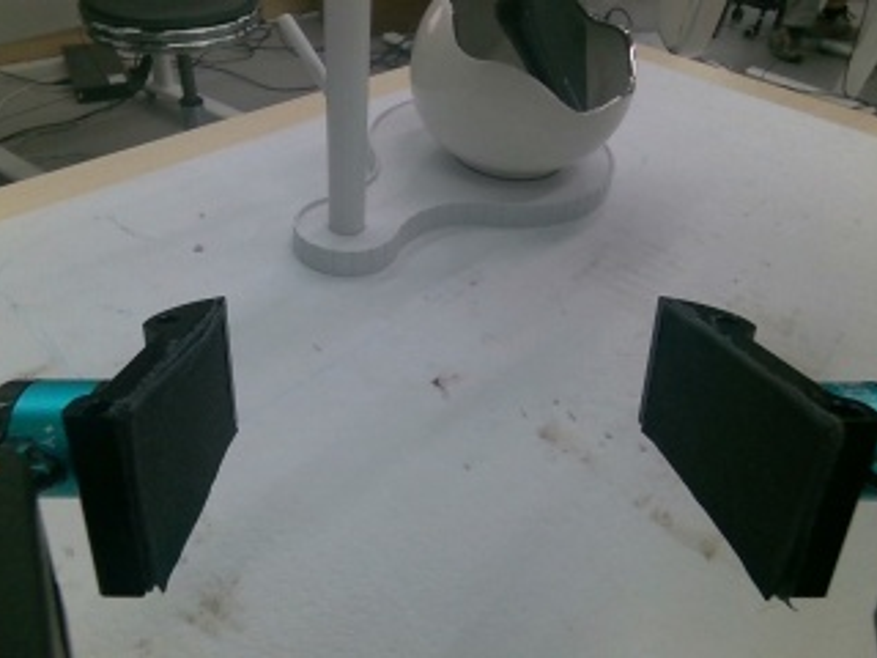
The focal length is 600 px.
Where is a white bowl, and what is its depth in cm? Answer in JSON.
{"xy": [497, 116], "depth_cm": 32.6}
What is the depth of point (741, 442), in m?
0.081
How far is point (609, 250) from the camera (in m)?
0.348
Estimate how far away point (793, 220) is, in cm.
38.7
